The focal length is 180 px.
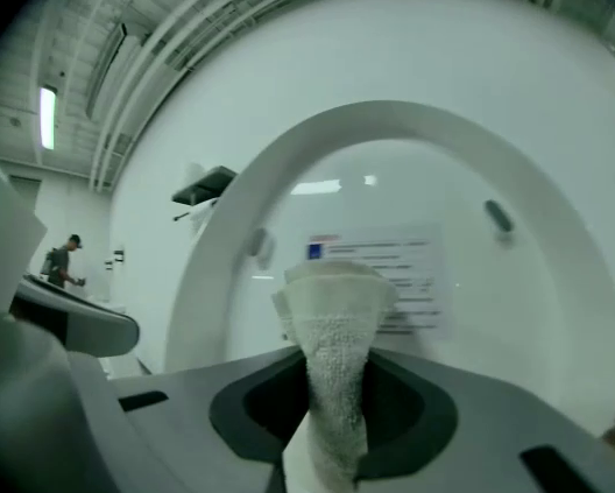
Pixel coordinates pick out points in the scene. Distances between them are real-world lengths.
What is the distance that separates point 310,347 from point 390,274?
4.42 inches

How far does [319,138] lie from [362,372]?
273 mm

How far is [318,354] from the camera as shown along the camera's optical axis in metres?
0.073

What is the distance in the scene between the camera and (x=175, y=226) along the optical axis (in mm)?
693

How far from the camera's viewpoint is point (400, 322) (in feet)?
0.445

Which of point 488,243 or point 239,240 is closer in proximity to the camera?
point 488,243

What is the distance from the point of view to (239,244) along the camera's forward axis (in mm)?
231

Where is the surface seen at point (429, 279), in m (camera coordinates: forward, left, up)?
(0.136, -0.111, -0.029)

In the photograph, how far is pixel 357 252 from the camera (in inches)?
6.88

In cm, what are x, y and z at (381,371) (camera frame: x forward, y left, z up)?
(6.1, -3.1, -5.4)

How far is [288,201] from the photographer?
0.233 m

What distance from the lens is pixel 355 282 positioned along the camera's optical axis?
8.3cm

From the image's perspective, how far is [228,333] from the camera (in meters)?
0.203

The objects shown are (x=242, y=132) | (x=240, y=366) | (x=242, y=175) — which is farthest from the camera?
(x=242, y=132)

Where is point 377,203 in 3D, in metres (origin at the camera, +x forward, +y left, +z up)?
(0.183, -0.077, 0.049)

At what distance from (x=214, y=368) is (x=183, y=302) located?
0.146m

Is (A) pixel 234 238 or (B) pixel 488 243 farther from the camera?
(A) pixel 234 238

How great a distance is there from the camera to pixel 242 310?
0.675ft

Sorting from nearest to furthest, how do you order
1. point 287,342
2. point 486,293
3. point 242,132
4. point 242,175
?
1. point 486,293
2. point 287,342
3. point 242,175
4. point 242,132

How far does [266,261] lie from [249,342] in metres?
0.098

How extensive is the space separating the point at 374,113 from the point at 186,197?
1.966ft

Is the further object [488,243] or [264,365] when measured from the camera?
[488,243]

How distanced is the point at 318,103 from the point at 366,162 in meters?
0.358
